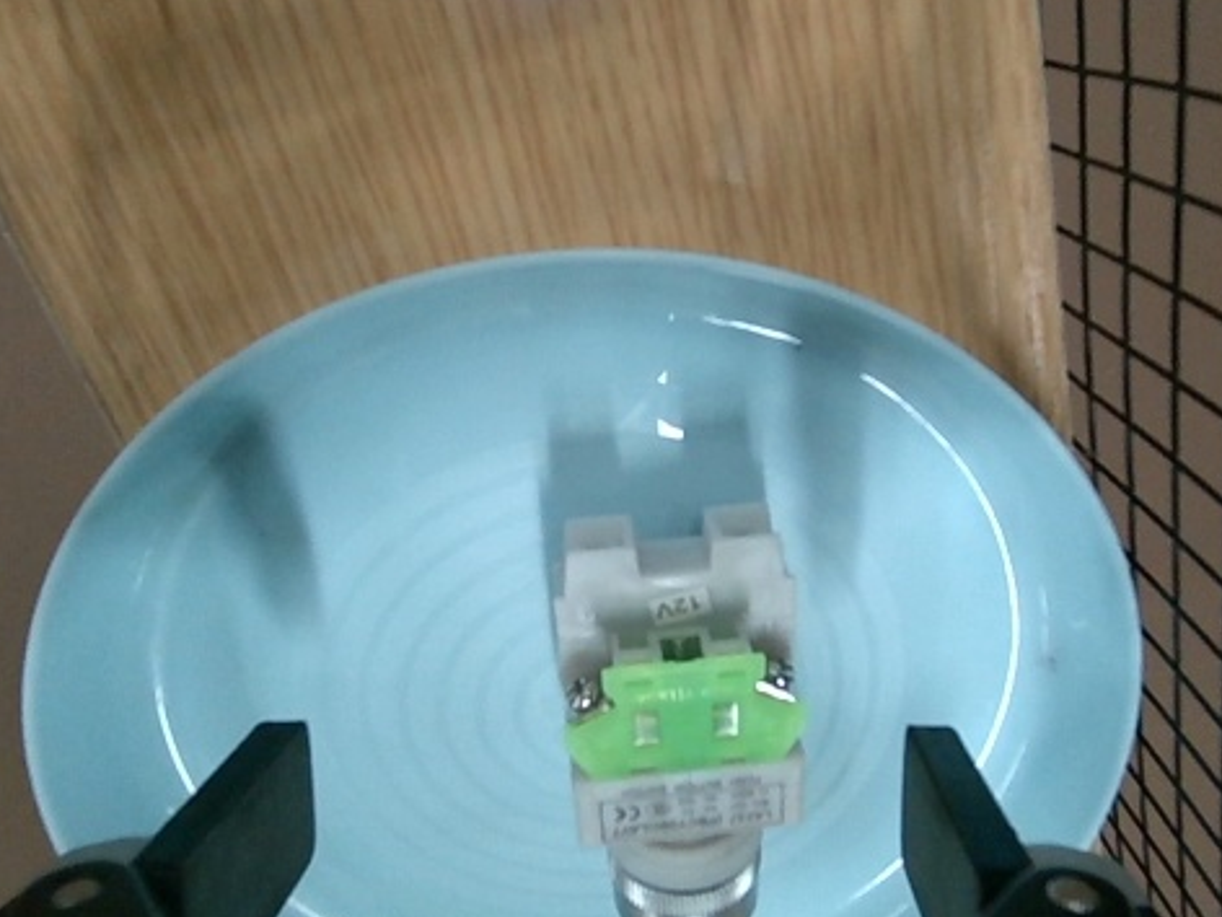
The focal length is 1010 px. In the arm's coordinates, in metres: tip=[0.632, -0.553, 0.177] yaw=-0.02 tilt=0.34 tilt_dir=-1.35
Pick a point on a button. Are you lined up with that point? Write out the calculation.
Button: pixel (677, 742)
Where the gripper would land: (607, 781)
Error right in the picture ≈ 0.011 m
Error up in the picture ≈ 0.014 m
Picture right, in the arm's axes = (cos(yaw), sin(yaw)) = (cos(-0.02), sin(-0.02)) = (1.000, -0.020)
Picture up, in the arm's axes = (-sin(yaw), cos(yaw)) = (0.020, 1.000)
Move = error right × picture right + error up × picture up = 0.011 × (1.000, -0.020) + 0.014 × (0.020, 1.000) = (0.011, 0.014) m
New position = tip + move = (0.632, -0.553) + (0.011, 0.014) = (0.643, -0.539) m
Length of the move = √(0.011² + 0.014²) = 0.018 m
Lined up (within 0.02 m)? 0.018 < 0.02, so yes
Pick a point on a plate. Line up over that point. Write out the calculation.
Plate: pixel (355, 628)
Where the gripper would land: (607, 781)
Error right in the picture ≈ -0.042 m
Error up in the picture ≈ 0.017 m
Picture right, in the arm's axes = (cos(yaw), sin(yaw)) = (cos(-0.02), sin(-0.02)) = (1.000, -0.020)
Picture up, in the arm's axes = (-sin(yaw), cos(yaw)) = (0.020, 1.000)
Move = error right × picture right + error up × picture up = -0.042 × (1.000, -0.020) + 0.017 × (0.020, 1.000) = (-0.042, 0.018) m
New position = tip + move = (0.632, -0.553) + (-0.042, 0.018) = (0.590, -0.535) m
Length of the move = √((-0.042)² + 0.018²) = 0.046 m
Lined up already (within 0.02 m)? 0.046 ≥ 0.02, so no
